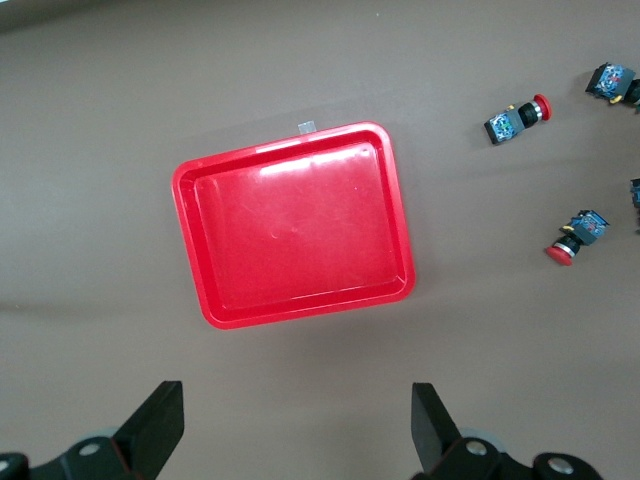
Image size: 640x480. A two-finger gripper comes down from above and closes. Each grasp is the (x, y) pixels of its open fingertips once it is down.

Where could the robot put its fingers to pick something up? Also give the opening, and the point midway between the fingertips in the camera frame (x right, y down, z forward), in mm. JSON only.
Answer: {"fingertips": [[556, 222], [587, 248]], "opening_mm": 58, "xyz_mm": [357, -12, 552]}

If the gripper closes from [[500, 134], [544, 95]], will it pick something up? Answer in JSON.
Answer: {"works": false, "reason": "finger_hits_object"}

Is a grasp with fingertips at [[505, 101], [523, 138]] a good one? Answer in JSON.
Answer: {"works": true}

